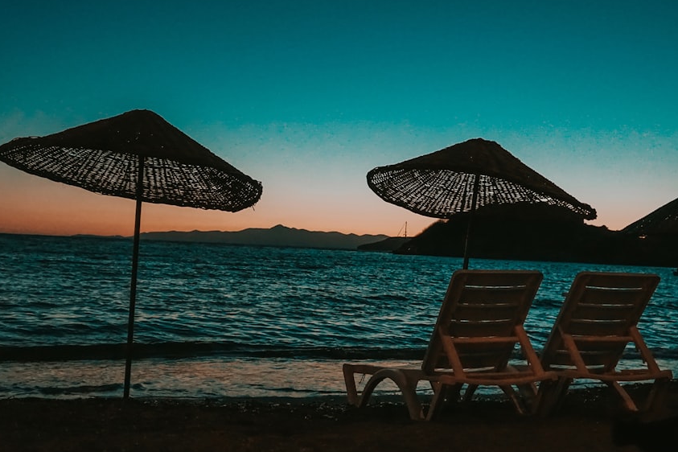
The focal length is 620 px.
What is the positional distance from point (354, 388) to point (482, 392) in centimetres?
286

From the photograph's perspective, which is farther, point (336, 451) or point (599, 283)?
point (599, 283)

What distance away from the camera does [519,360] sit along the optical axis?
10834 millimetres

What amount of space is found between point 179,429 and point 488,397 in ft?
14.2

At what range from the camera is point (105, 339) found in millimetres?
11712

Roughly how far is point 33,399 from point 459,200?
4682 mm

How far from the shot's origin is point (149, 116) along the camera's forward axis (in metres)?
4.77

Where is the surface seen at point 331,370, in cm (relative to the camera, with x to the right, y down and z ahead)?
(-11, 213, 907)

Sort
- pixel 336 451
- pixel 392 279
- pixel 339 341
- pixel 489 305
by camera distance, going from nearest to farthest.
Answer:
pixel 336 451 < pixel 489 305 < pixel 339 341 < pixel 392 279

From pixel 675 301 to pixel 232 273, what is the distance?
25778 mm

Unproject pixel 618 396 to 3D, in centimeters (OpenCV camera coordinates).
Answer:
(293, 179, 643)

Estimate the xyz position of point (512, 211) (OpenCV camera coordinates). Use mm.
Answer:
(1710, -137, 6080)

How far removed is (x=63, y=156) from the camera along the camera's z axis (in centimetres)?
509

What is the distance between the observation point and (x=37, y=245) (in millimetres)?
67291

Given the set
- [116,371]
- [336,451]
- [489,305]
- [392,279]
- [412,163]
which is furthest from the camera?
[392,279]

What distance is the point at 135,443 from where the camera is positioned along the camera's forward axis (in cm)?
356

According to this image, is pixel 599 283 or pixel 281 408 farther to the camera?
pixel 281 408

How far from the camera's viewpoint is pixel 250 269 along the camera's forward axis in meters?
44.6

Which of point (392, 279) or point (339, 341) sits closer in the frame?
point (339, 341)

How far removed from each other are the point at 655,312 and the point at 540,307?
14.2 ft

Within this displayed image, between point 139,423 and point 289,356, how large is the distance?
609 cm

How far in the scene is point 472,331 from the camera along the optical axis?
14.3ft

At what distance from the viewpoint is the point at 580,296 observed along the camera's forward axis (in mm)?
4496
